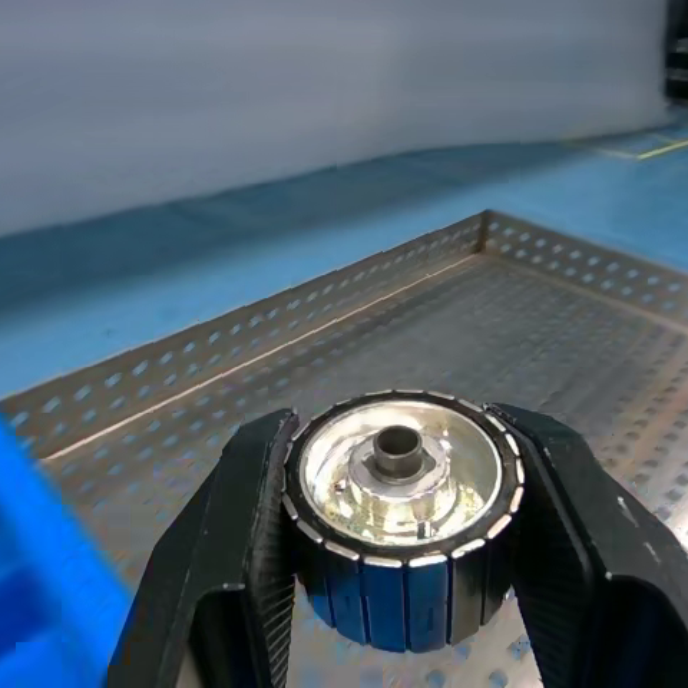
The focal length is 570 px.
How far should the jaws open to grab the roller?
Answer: 29 mm
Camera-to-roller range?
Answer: 78 mm
